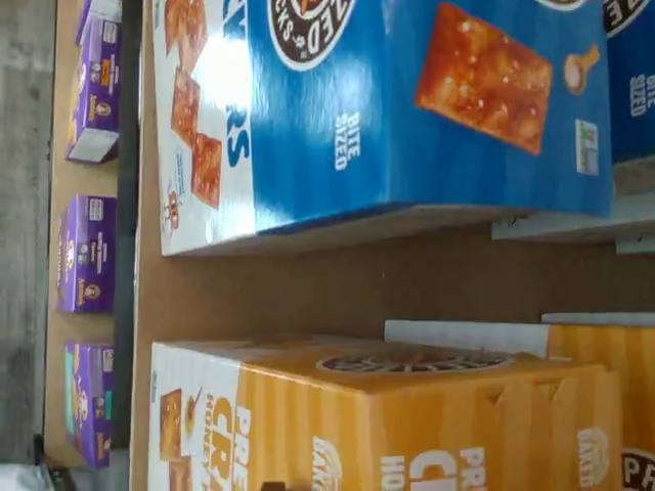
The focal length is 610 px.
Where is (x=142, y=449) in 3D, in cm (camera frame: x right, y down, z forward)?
(-9.5, 9.4, 30.4)

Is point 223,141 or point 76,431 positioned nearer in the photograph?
point 223,141

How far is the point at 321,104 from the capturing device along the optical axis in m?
0.161

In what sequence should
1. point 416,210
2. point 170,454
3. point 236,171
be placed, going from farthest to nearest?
point 170,454, point 236,171, point 416,210

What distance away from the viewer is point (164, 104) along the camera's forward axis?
30.1 centimetres

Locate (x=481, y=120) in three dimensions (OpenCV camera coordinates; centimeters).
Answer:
(3.3, -3.1, 13.9)

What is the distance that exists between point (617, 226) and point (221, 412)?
0.815 feet

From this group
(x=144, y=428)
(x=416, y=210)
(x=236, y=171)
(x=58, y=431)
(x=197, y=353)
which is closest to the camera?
(x=416, y=210)

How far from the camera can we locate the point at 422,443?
0.124 metres

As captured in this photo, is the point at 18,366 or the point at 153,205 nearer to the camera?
the point at 153,205

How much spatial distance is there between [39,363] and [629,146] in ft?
3.047

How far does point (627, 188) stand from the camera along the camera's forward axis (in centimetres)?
28.8

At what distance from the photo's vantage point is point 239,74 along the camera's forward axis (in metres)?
0.212

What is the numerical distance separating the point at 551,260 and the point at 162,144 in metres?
0.287

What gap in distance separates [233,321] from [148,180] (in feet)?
0.283

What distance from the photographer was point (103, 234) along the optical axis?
0.735 metres

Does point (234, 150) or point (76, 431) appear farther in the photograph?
point (76, 431)

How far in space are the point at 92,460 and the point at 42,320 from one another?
0.311 meters

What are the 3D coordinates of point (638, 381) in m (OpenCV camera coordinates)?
(0.107, 0.044, 0.221)

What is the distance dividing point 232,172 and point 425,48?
0.101 metres

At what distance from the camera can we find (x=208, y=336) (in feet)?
1.071

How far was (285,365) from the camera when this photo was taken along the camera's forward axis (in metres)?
0.179

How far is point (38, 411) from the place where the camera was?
0.931 m
